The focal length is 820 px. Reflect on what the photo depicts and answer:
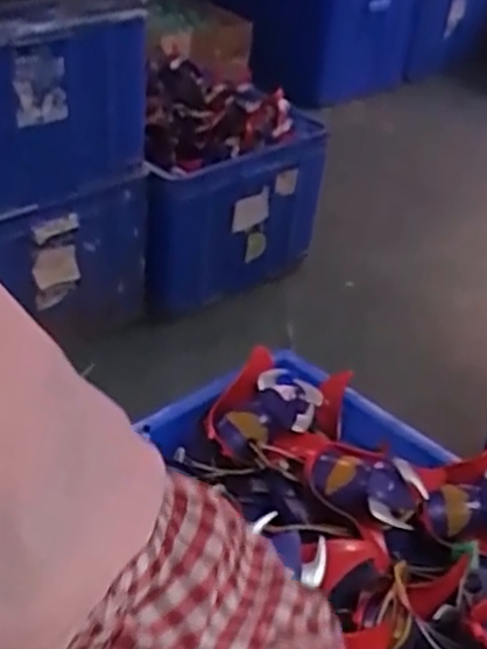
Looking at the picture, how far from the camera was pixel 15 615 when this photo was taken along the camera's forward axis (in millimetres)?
227

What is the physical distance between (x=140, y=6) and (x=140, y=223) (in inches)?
15.66

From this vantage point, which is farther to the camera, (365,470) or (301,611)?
(365,470)

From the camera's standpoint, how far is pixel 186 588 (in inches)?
10.12

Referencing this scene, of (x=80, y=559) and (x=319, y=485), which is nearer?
(x=80, y=559)

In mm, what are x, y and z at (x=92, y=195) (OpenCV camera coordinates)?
(-288, -238, 1603)

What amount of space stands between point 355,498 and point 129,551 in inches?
14.93

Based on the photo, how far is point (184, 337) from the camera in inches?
68.21

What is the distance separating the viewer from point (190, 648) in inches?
9.87

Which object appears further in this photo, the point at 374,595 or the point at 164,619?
the point at 374,595

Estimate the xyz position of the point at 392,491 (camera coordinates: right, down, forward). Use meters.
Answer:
(0.118, 0.133, 0.636)

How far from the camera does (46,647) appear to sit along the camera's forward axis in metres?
0.236

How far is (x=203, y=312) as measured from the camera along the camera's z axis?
1.725 meters

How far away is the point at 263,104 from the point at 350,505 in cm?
127.5

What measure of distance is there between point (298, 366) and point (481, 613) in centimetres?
33.6

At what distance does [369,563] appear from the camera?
1.843 ft

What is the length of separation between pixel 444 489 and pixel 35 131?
1.006 meters

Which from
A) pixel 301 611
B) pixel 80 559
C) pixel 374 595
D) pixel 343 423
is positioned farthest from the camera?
pixel 343 423

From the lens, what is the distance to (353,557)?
1.779 ft

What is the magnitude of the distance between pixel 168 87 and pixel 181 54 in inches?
8.93

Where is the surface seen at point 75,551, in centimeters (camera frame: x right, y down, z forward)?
(-5.1, 6.9, 23.8)

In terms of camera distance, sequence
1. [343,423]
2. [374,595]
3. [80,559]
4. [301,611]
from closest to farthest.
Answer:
[80,559], [301,611], [374,595], [343,423]

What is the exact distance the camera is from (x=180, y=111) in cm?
167.3
